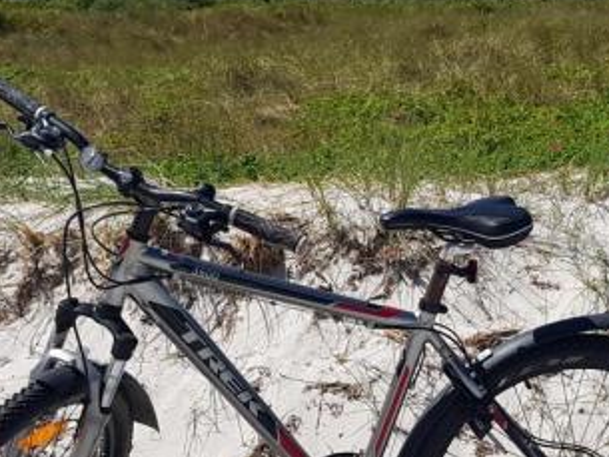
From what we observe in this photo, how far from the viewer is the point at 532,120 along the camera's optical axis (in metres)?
8.83

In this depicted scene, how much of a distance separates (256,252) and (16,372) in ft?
3.58

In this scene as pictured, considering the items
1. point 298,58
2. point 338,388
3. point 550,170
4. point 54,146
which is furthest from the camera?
point 298,58

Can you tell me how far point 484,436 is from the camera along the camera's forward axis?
3.22m

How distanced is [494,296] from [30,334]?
191cm

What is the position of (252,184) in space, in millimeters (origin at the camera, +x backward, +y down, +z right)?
(-6361, -218, -260)

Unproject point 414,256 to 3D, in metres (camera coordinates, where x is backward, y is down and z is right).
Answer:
(-5.09, 0.11, 0.44)

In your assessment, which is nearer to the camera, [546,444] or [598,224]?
[546,444]

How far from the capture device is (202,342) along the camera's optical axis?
3109 mm

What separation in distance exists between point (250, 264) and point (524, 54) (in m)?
9.39

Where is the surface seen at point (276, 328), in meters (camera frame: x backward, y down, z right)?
(-4.99, 0.39, -0.11)

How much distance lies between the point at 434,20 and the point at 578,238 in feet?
53.9

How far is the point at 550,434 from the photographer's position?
13.0ft

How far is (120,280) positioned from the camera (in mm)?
3054

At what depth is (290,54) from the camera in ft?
55.2

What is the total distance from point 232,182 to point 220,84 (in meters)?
6.77

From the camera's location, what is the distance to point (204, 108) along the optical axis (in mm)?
11013

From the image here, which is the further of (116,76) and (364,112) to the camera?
(116,76)

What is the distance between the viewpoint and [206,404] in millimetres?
4723

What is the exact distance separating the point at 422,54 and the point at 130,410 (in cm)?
1188

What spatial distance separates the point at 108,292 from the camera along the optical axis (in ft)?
10.1

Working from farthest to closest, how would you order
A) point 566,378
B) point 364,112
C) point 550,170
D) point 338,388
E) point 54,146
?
point 364,112
point 550,170
point 338,388
point 566,378
point 54,146

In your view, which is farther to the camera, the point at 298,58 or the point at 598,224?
the point at 298,58
